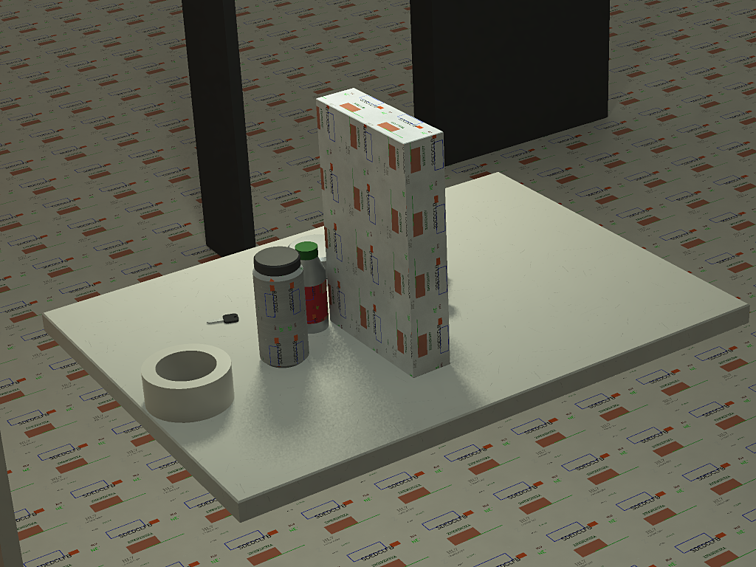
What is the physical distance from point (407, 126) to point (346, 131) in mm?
94

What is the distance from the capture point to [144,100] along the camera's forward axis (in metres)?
5.48

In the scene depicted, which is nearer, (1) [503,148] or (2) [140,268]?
(2) [140,268]

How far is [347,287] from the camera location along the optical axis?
221.9cm

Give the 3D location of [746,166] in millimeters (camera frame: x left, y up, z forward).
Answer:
(-1039, 330, 4800)

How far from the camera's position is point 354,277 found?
219.6 centimetres

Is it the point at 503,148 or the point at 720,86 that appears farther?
the point at 720,86

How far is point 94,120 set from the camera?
5338mm

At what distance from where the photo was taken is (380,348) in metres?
2.19

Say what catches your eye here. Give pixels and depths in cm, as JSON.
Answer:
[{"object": "key", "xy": [225, 319], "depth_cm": 229.9}]

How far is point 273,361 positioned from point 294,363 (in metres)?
0.03

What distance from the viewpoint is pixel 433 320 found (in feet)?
6.98

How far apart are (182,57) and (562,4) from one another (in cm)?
151.0

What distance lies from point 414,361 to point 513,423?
1.55m

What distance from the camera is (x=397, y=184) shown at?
2.04 m

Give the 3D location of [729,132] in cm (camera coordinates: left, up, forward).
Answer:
(-103.7, 44.5, 502.4)

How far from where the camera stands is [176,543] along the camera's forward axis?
331.7cm
